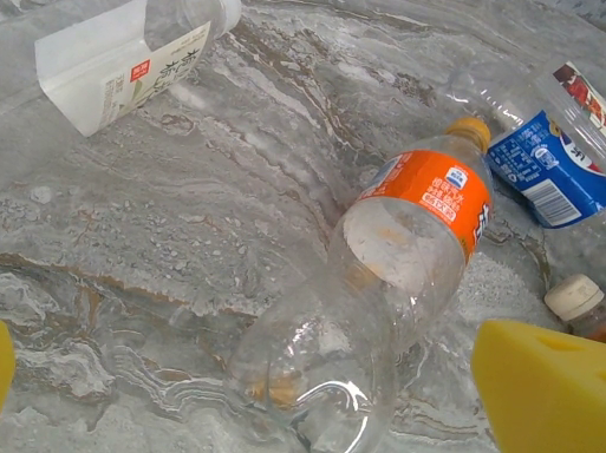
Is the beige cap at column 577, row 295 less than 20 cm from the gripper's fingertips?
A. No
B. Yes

A.

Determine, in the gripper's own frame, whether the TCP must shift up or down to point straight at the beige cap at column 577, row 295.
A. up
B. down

B.

